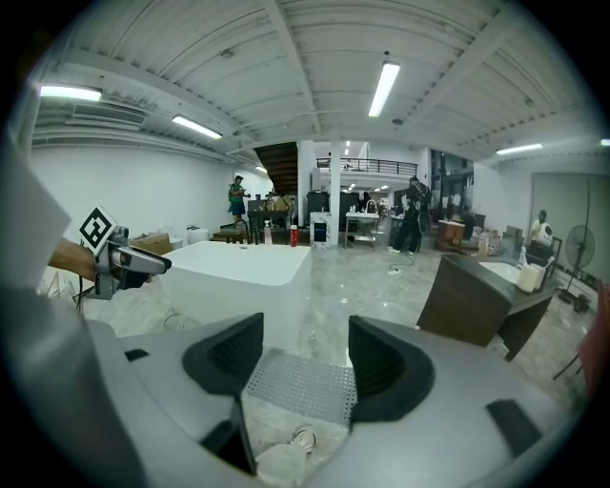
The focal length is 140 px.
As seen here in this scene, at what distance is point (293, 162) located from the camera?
4006 mm

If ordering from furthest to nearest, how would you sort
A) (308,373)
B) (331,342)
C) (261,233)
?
1. (261,233)
2. (331,342)
3. (308,373)

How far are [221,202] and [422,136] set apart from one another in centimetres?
611.1

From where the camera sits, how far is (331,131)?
286.6 cm

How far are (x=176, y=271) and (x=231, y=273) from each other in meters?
0.557

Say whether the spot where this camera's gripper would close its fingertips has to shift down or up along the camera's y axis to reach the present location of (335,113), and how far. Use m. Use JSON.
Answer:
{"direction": "up", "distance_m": 2.772}

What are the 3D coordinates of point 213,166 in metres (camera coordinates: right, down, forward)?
(-2.906, -2.424, 3.591)

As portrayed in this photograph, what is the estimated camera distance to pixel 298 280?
38.09 inches

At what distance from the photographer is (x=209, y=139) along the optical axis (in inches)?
109.00

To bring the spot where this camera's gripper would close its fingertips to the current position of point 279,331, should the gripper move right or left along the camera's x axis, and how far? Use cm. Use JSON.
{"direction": "left", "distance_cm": 17.5}

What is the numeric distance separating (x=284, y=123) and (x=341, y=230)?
2.933 m

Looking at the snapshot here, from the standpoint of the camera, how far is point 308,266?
1.283 metres

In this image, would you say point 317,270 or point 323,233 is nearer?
point 317,270

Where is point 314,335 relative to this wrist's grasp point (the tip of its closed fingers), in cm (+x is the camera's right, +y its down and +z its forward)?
(5.7, 66.7, 93.1)

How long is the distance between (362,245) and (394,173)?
649.0cm

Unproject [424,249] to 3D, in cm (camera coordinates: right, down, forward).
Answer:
(310.8, 10.5, 319.4)

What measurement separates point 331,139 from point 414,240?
3.001 m

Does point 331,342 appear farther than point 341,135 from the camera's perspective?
No

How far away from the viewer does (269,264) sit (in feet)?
3.300

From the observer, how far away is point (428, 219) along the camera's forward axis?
2.391 meters

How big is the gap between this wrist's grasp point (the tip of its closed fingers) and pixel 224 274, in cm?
90.8

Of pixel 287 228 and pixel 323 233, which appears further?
pixel 287 228

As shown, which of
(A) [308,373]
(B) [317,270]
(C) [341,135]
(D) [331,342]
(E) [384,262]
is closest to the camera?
(A) [308,373]

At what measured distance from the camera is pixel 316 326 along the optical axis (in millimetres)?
1130

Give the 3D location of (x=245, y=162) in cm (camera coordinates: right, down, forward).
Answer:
(-217.8, -289.3, 436.0)

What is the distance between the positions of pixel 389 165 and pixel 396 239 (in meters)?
6.550

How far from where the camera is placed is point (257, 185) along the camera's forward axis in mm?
5957
